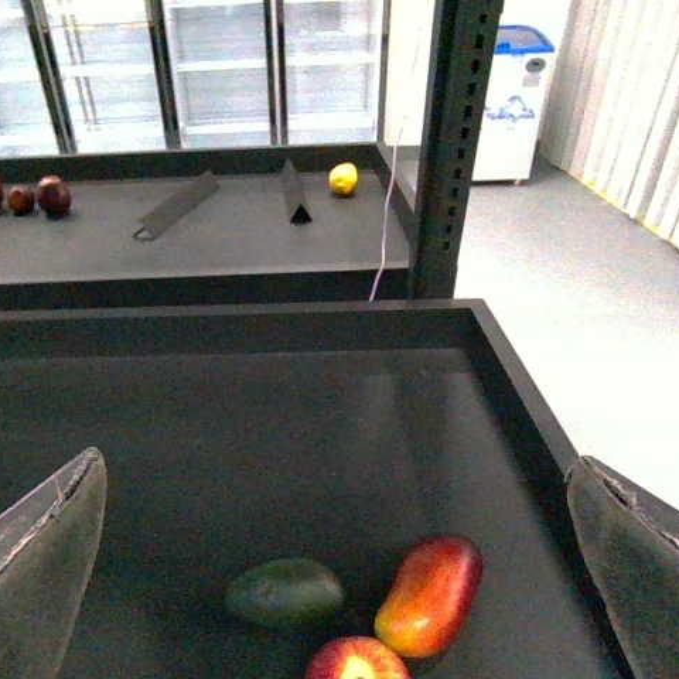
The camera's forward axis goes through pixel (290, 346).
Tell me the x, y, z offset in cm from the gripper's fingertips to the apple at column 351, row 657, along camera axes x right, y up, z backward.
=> (3.6, -20.3, -30.5)
